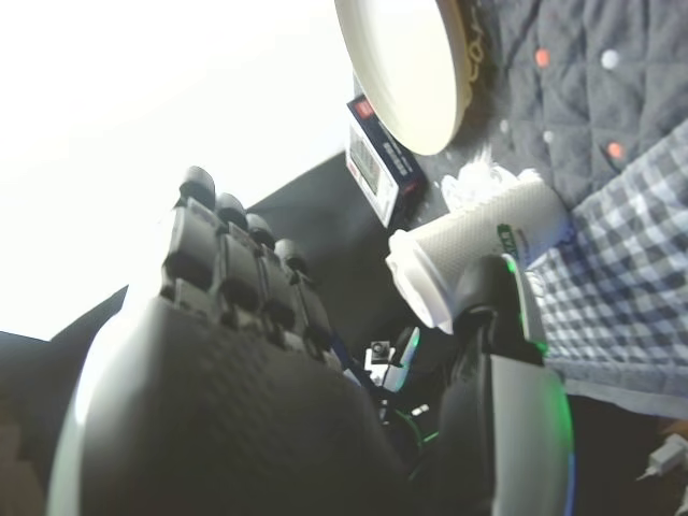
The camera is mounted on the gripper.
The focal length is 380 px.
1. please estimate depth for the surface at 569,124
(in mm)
181 millimeters
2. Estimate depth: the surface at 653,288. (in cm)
18.7 centimeters
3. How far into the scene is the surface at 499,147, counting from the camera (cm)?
24.1 centimeters
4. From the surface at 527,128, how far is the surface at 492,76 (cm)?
3.6 centimeters
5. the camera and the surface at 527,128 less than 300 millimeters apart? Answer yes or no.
Yes
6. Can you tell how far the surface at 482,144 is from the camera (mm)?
259 millimeters
